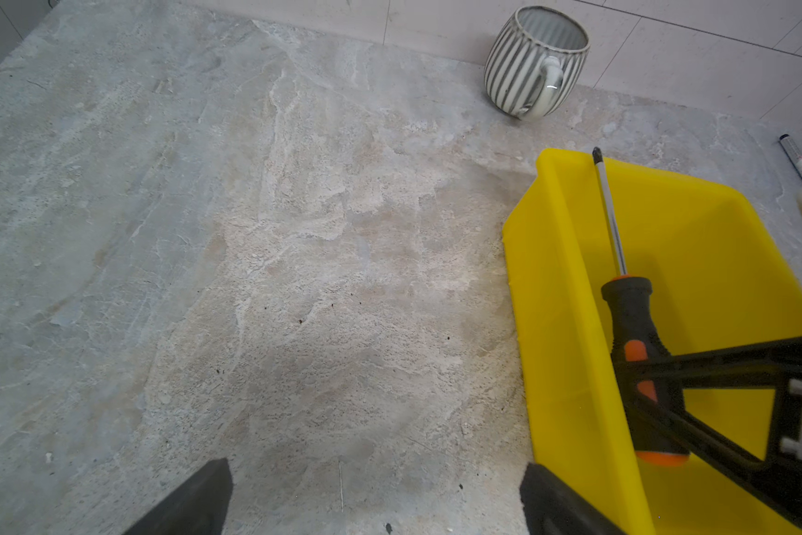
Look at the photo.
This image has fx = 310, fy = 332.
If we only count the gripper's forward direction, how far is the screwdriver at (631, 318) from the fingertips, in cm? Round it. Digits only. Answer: 10
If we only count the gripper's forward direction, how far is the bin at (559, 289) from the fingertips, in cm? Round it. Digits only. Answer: 10
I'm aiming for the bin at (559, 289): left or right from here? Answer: right
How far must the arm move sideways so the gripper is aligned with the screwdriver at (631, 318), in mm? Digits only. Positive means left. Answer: -157
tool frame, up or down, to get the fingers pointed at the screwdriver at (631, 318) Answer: down
